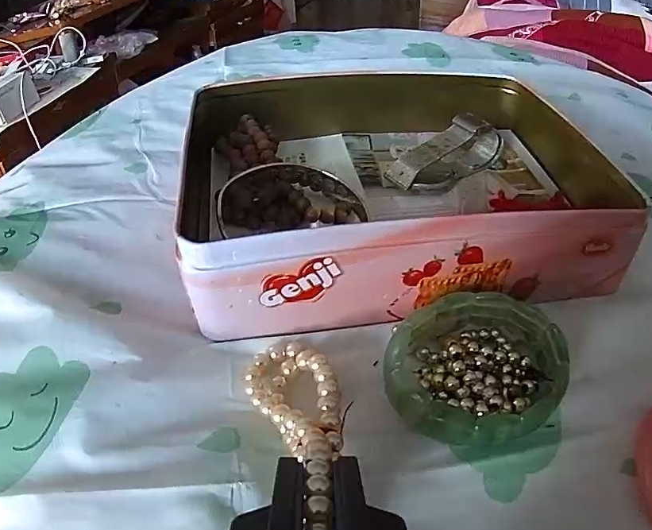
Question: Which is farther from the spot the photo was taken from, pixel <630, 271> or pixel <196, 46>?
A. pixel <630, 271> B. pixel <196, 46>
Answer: B.

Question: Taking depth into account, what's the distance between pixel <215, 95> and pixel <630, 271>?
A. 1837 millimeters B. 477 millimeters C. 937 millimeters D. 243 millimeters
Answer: D.

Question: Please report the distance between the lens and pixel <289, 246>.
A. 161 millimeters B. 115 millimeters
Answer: A.

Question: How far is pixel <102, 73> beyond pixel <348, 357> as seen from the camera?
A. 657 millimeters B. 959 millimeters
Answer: B.

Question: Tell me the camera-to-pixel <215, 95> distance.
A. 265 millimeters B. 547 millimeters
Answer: A.

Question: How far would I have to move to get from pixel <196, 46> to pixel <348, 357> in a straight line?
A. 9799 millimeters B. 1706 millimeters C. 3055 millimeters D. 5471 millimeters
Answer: B.

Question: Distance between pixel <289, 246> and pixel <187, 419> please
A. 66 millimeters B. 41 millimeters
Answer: A.

